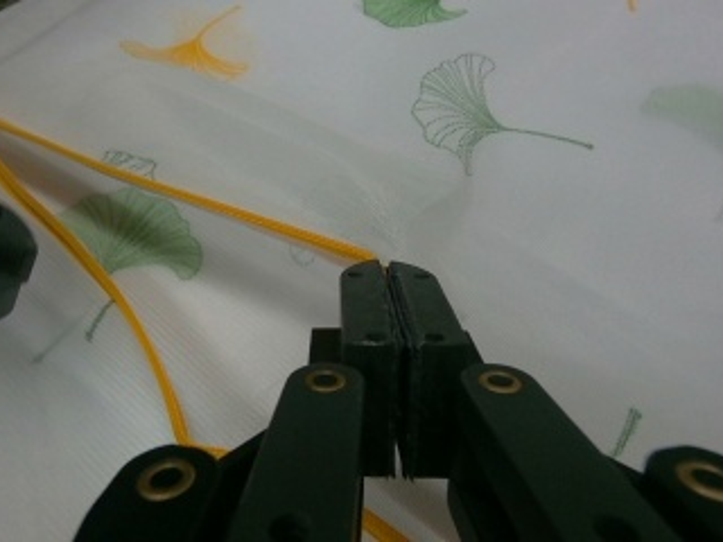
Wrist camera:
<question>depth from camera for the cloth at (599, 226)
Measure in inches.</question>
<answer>roughly 5.8 inches</answer>
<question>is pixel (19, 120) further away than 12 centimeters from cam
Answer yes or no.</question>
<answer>yes</answer>
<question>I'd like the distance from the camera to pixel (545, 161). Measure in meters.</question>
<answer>roughly 0.160 meters</answer>
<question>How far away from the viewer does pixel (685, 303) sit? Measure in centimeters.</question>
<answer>roughly 13.4 centimeters</answer>
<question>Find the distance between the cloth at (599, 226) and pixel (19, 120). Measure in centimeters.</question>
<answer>roughly 20.2 centimeters</answer>
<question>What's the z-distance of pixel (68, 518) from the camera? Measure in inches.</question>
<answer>roughly 4.3 inches</answer>
